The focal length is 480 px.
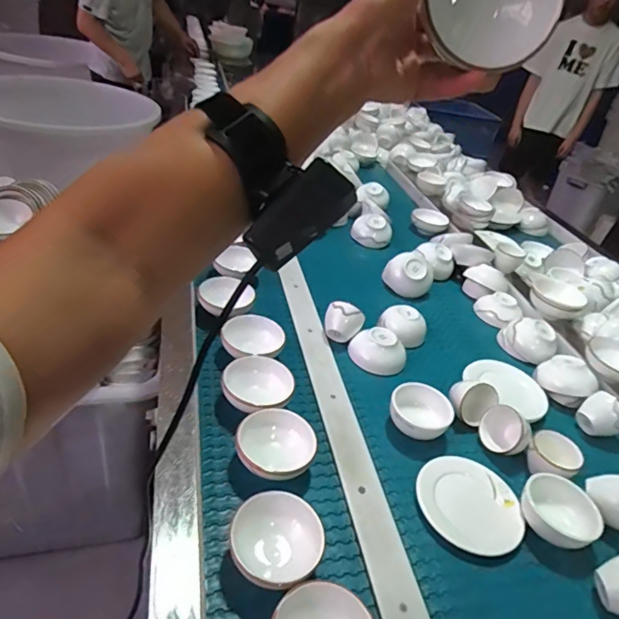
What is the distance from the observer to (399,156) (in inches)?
70.26

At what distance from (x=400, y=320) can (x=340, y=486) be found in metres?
0.391

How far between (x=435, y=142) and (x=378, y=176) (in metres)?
0.306

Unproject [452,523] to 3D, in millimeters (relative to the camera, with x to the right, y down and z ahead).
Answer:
(192, 289, 648)

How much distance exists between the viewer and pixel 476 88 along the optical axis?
375mm

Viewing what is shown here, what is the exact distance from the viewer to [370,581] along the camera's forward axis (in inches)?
22.57

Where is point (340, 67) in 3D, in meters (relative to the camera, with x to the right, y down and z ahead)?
(0.021, -0.162, 0.323)

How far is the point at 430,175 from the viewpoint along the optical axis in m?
1.647

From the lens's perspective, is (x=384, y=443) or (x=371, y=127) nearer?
(x=384, y=443)

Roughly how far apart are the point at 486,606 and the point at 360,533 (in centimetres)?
16.5

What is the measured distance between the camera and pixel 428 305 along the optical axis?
1.097 meters

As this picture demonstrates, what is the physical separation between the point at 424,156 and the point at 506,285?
82.2 centimetres

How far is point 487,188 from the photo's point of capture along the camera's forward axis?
1.664 m

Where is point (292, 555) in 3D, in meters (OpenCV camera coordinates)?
(-0.019, 0.279, 0.546)

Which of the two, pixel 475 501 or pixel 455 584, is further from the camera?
pixel 475 501

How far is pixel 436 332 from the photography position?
1001 millimetres

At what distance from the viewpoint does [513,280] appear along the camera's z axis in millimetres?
1199

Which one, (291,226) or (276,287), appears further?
(276,287)

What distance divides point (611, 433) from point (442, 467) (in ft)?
1.081

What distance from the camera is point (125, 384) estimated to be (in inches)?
38.66

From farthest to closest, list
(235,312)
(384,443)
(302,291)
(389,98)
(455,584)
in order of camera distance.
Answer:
(302,291), (235,312), (384,443), (455,584), (389,98)

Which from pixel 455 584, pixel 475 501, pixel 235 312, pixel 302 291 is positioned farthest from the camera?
pixel 302 291

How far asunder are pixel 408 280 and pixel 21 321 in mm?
946
